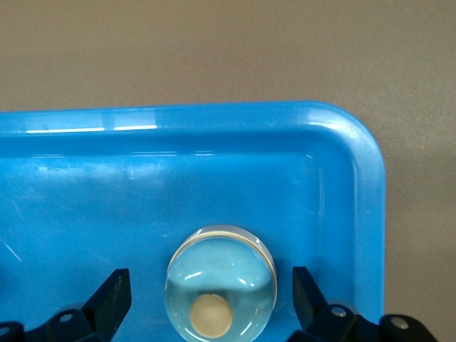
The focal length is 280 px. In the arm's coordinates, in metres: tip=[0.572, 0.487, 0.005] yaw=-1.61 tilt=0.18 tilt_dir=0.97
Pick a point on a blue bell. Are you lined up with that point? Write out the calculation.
Blue bell: at (219, 283)
Where the gripper would land: (211, 272)
Error right in the image ≈ 0.011 m
Error up in the image ≈ 0.006 m (measured parallel to the ground, though from here the point appears below the landing spot)
Image right, in the arm's axes = (cos(yaw), sin(yaw)) = (cos(-1.61), sin(-1.61)) = (-0.039, -0.999)
Image up, in the arm's axes = (-sin(yaw), cos(yaw)) = (0.999, -0.039)
Move = error right · image right + error up · image up = 0.011 · (-0.039, -0.999) + 0.006 · (0.999, -0.039) = (0.006, -0.011) m
Target = tip + move = (0.572, 0.487) + (0.006, -0.011) = (0.578, 0.476) m
Length of the move = √(0.006² + (-0.011)²) = 0.013 m
Lined up (within 0.02 m)? 0.013 < 0.02, so yes
